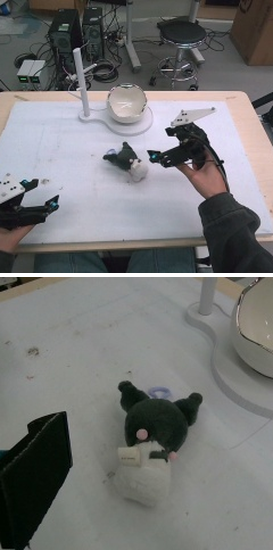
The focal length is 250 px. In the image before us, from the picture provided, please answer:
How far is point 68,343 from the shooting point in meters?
0.382

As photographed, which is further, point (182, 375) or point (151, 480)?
point (182, 375)

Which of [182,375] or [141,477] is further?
[182,375]

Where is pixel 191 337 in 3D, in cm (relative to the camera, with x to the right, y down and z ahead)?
(8.3, -11.4, 36.7)

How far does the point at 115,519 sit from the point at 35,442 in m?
0.172

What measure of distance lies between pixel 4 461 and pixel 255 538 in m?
0.219

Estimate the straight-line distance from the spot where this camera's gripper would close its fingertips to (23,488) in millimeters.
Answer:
64

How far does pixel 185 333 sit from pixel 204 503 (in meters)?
0.255

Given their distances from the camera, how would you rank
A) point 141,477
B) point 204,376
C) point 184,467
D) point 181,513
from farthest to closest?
point 204,376 → point 184,467 → point 181,513 → point 141,477

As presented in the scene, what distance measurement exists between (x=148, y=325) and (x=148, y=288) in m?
0.114

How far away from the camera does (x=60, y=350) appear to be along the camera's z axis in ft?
1.225

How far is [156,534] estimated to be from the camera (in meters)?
0.215

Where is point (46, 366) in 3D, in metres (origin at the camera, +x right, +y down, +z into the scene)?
(-0.127, -0.067, 0.355)

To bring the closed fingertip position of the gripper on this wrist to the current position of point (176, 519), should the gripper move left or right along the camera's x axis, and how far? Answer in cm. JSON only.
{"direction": "right", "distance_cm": 2.2}

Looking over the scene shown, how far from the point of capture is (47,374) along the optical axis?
345 millimetres

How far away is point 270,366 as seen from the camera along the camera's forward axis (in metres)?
0.260

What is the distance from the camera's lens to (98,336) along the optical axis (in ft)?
1.268

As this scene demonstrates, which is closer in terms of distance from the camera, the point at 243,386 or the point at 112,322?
the point at 243,386

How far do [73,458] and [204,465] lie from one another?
0.137 m

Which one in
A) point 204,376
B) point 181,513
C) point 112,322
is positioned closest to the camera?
point 181,513

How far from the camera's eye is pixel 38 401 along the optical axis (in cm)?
31.7

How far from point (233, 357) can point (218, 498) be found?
18.7 centimetres

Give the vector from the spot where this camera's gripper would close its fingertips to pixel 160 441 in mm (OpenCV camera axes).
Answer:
(7, 16, 103)

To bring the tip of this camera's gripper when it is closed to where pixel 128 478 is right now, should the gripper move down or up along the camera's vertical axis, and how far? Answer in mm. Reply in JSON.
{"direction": "down", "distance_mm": 43}

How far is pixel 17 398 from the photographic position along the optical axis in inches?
12.73

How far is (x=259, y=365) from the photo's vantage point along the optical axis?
10.68 inches

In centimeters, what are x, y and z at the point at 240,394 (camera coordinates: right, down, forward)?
(12.3, -2.2, 28.5)
